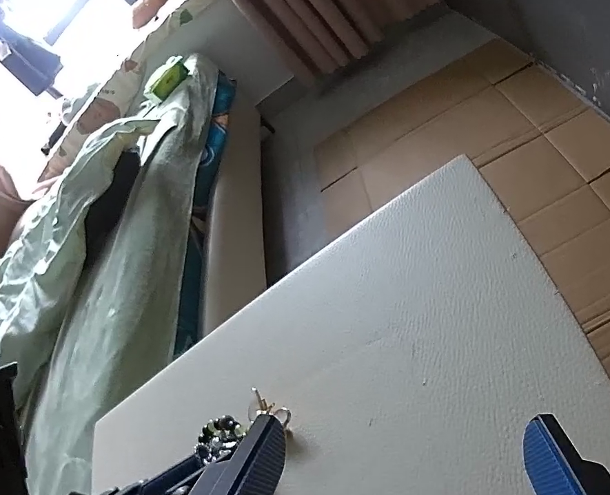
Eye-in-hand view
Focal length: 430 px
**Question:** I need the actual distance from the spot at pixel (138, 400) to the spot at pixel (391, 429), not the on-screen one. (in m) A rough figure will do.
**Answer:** 0.26

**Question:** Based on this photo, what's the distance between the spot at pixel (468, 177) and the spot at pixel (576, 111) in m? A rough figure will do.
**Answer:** 0.74

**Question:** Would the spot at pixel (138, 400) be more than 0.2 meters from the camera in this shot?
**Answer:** Yes

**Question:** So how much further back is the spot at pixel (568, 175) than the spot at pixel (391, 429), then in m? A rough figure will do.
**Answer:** 0.49

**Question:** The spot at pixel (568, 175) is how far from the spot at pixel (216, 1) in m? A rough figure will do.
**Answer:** 1.32

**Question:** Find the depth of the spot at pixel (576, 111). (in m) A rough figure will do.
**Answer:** 0.73

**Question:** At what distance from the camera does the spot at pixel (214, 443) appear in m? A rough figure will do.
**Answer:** 0.24

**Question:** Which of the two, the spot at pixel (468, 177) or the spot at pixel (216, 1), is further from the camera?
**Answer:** spot at pixel (216, 1)

